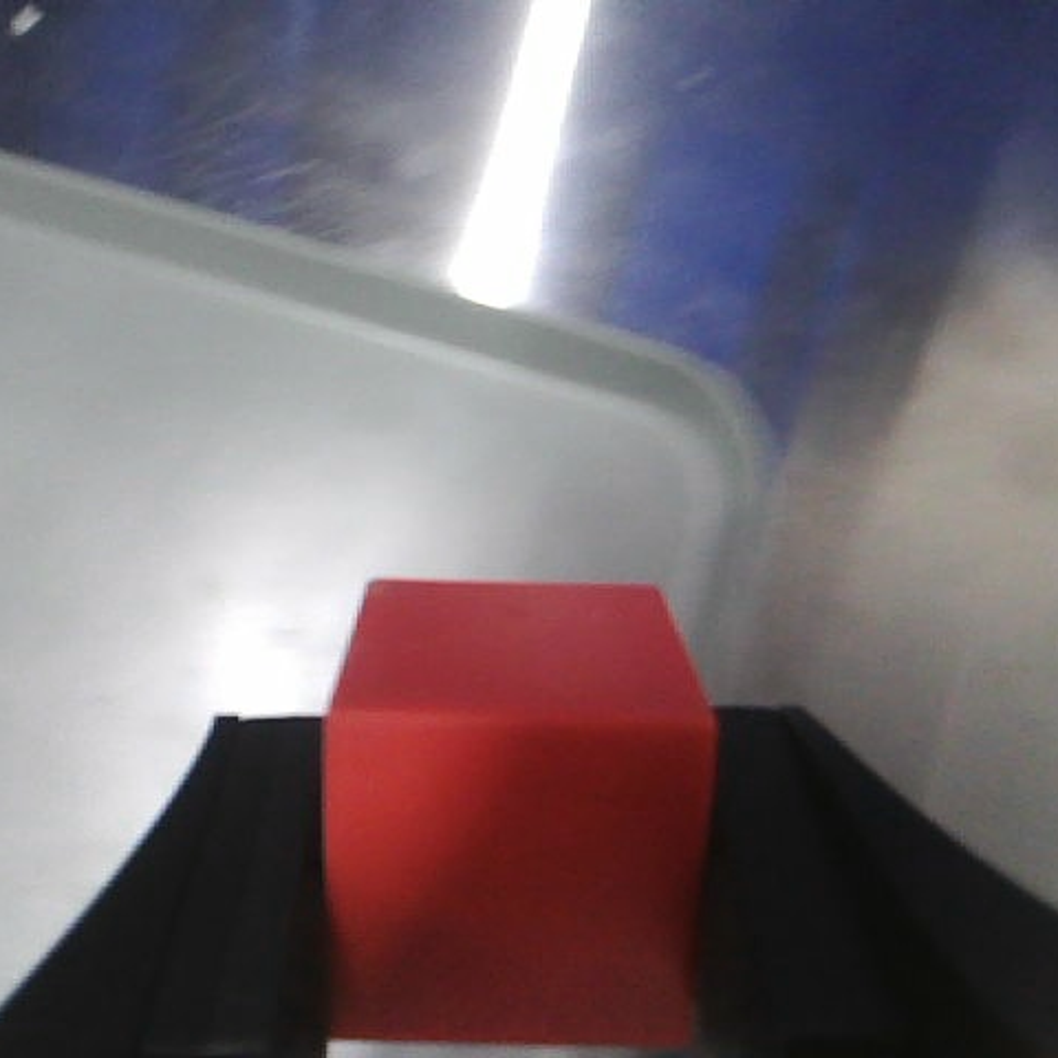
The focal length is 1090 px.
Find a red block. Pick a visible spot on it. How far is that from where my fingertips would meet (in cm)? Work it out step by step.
Where the fingertips would meet: pixel (509, 763), depth ≈ 12.0 cm
Red block: pixel (523, 728), depth ≈ 8.7 cm
Ahead = object depth - fingertip depth = 8.7 - 12.0 = -3.3 cm
Right of the fingertips ≈ 0.1 cm
Down from the fingertips ≈ -1.1 cm
Total distance = √(ahead² + right² + down²) = √((-3.3)² + 0.1² + (-1.1)²) = 3.5 cm
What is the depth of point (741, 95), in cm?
26.3
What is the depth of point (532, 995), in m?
0.093
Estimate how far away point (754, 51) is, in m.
0.266
